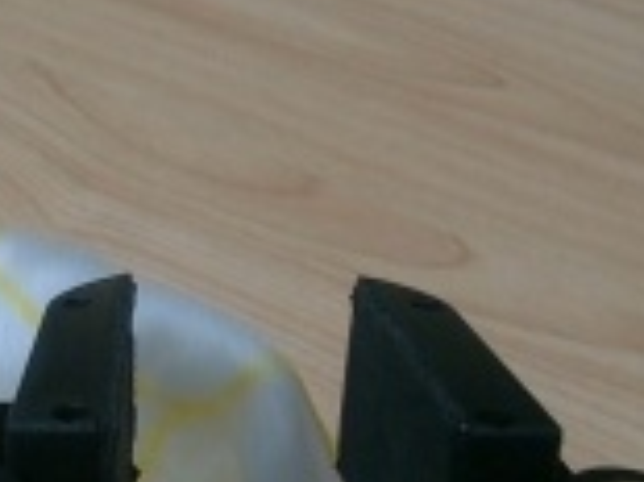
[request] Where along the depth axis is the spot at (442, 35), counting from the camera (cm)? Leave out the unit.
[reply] 28.3
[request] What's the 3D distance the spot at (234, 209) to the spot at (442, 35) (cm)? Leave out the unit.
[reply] 9.2
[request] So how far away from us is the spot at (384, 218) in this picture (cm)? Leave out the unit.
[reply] 23.3
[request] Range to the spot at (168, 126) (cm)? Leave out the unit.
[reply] 25.1
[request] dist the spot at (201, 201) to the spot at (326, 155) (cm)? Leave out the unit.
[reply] 3.7
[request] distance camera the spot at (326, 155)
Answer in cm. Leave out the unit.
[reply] 24.7
